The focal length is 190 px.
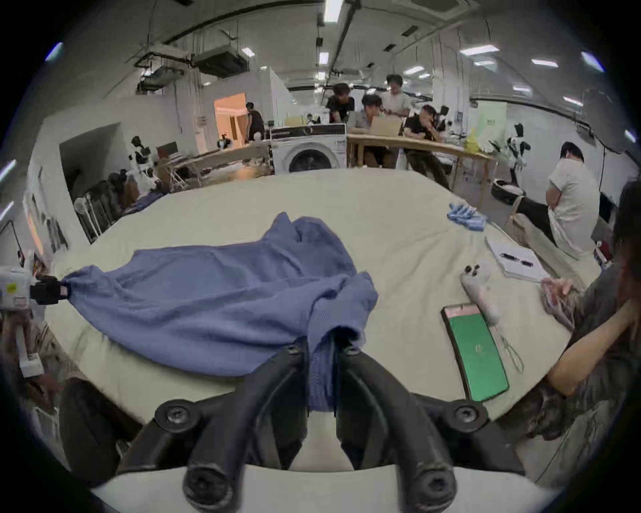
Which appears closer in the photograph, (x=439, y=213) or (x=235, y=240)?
(x=235, y=240)

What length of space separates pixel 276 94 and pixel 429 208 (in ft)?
23.040

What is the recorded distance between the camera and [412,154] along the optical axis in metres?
2.017

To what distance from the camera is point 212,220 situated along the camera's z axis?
56.5cm

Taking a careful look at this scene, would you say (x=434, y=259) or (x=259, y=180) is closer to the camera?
(x=434, y=259)

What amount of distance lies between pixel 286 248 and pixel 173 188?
505.0 centimetres

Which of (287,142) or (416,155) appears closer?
(287,142)

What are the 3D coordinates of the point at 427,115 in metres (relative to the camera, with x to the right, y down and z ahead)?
(1.275, -1.685, 1.601)

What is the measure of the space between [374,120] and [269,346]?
6.330ft

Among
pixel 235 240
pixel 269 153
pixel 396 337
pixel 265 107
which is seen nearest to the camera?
pixel 396 337

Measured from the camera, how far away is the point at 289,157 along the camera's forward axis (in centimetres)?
136.5

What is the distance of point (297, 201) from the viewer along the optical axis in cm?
63.2

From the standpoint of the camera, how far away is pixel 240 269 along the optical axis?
31.5 cm

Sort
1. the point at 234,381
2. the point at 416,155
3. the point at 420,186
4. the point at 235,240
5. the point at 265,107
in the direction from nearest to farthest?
the point at 234,381, the point at 235,240, the point at 420,186, the point at 416,155, the point at 265,107

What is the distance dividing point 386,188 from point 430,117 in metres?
1.943

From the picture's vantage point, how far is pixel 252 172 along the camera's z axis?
1.794m

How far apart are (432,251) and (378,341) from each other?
25.9cm

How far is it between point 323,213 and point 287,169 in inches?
43.28

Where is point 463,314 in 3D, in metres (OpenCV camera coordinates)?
(0.231, 0.092, 0.241)

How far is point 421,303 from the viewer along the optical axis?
0.276m

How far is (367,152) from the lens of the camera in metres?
1.825

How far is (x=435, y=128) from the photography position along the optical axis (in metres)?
1.728

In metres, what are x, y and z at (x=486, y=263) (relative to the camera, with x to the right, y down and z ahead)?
(0.316, 0.012, 0.272)
